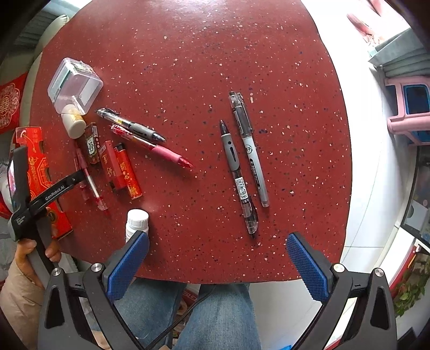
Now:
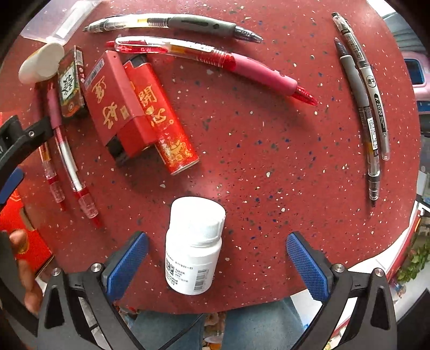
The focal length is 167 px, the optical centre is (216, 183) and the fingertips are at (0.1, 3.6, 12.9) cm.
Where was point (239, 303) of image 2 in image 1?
[167, 276]
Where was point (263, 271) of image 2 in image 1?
[175, 257]
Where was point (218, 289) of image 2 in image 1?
[154, 261]
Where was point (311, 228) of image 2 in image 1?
[199, 240]
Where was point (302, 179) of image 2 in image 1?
[188, 211]
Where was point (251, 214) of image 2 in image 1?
[164, 223]
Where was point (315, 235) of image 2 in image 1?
[203, 244]
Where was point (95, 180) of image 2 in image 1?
[105, 194]
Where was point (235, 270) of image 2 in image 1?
[161, 251]
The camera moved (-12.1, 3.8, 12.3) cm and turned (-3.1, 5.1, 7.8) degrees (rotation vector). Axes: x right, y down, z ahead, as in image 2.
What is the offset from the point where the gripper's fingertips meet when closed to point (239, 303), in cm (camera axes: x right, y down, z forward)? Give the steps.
Match in image 1: (167, 276)
Lens distortion: too large to triangulate
Depth by eye ≈ 15.9 cm
Right of the camera ≈ 2.7 cm
Down from the camera ≈ 14.1 cm
From the fingertips = (right, down, depth) − fingertips = (2.7, 14.1, 15.9) − (0.1, 3.6, 12.9) = (2.6, 10.5, 3.0) cm
Is that point where the fingertips would close? no
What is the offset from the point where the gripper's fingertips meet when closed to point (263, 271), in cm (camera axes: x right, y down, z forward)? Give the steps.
Match in image 1: (175, 257)
Lens distortion: too large to triangulate
Depth by eye ≈ 14.1 cm
Right of the camera ≈ 4.6 cm
Down from the camera ≈ 8.5 cm
From the fingertips = (right, down, depth) − fingertips = (4.6, 8.5, 14.1) − (0.1, 3.6, 12.9) = (4.5, 4.9, 1.2) cm
Is that point where the fingertips would close? no
